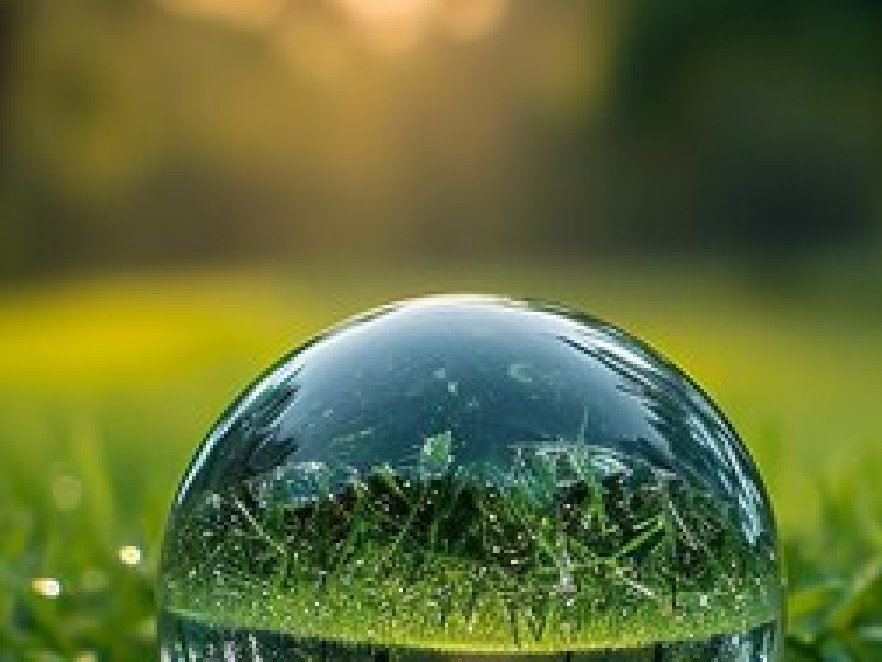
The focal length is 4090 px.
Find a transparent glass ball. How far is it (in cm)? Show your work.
Location: (470, 600)
Opposite edges: (162, 621), (778, 572)
Apparent size = sqrt((778 - 162)^2 + (621 - 572)^2) = 618 px
True size ≈ 8.0 cm
Distance = focal length * true size / apparent size = 4090 * 8.0 / 618 = 52.9 cm
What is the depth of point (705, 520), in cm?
53.6
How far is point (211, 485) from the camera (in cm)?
54.6
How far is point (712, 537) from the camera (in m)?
0.536
